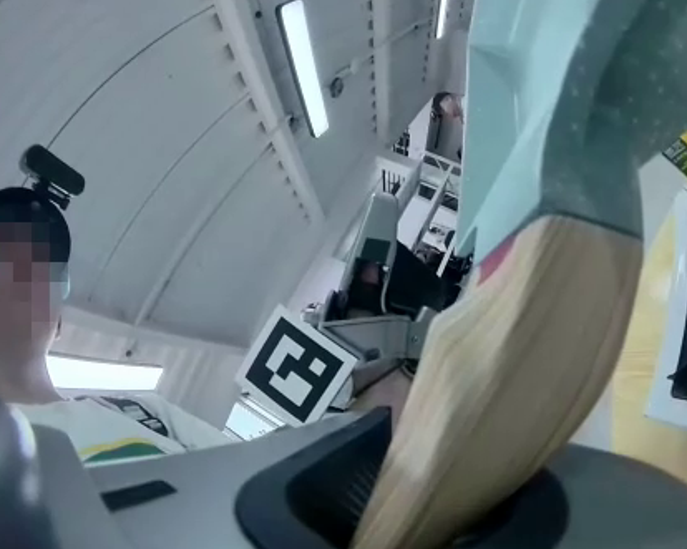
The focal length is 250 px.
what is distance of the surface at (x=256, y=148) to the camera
227.6 cm
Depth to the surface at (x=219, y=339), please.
295.9 cm
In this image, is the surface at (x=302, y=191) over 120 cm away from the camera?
Yes
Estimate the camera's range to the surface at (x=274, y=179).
272.0 cm
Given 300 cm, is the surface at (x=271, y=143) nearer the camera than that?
Yes
